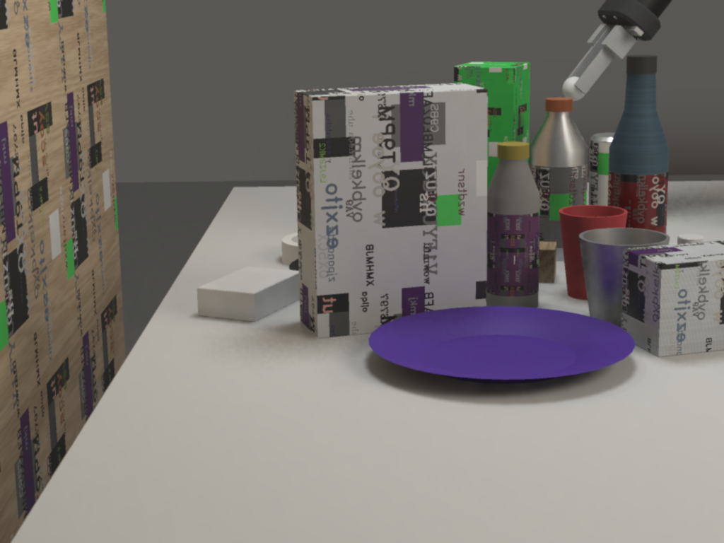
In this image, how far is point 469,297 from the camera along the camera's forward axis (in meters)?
1.247

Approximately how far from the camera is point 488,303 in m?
1.307

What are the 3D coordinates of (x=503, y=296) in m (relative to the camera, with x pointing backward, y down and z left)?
(-1.291, 0.024, -0.134)

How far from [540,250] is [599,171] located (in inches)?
6.26

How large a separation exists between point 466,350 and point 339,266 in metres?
0.139

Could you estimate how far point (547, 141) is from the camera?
1481mm

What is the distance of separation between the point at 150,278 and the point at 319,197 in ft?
9.843

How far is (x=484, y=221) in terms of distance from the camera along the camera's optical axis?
48.63 inches

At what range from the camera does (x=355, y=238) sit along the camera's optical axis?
120.2 cm

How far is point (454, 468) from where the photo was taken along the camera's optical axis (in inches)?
35.46

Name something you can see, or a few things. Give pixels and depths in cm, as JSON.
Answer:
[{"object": "box", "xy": [248, 293], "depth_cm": 126.6}]

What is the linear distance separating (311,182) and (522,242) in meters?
0.221

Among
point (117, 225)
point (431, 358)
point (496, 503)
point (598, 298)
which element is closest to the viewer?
point (496, 503)

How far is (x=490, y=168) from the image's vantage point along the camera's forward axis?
153.7 cm

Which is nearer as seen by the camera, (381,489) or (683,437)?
(381,489)

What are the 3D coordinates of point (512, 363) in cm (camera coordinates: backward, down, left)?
(-111.7, 7.5, -12.4)

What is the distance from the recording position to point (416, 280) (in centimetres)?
122.8

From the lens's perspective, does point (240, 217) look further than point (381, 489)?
Yes
